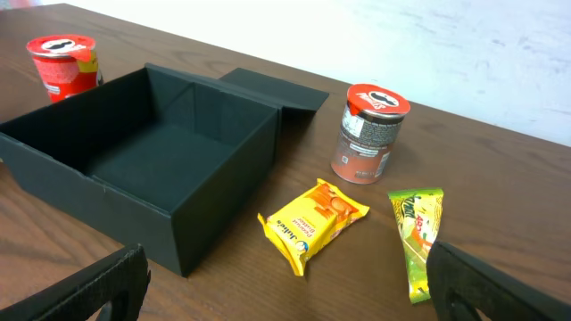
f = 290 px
Quick one: fingertip distance to the yellow packet @ x=312, y=221?
A. 6.9 inches B. 4.7 inches C. 10.1 inches
=> A
